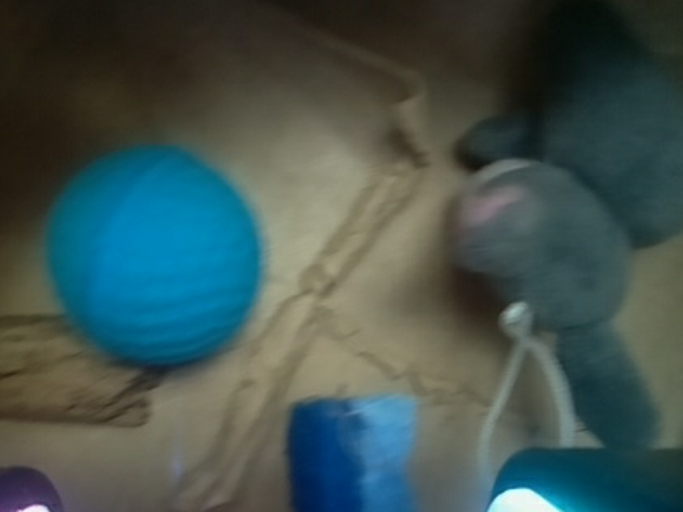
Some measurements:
Give an estimate of the distance between the plush located at column 582, row 227 and the ball located at column 155, row 255. Report lengths in meters. Round it.
=> 0.09
More than 0.05 meters between the camera and the ball located at column 155, row 255? (yes/no)
=> yes
The spot at pixel column 678, row 387 and the spot at pixel column 93, row 88: which is further from the camera?
=> spot at pixel column 678, row 387
Am I right that the spot at pixel column 421, row 397 is closer to the camera than the spot at pixel column 51, row 459, or not? (yes/no)
=> no
the depth at the plush located at column 582, row 227? Report lengths in meters. Round it.
=> 0.13
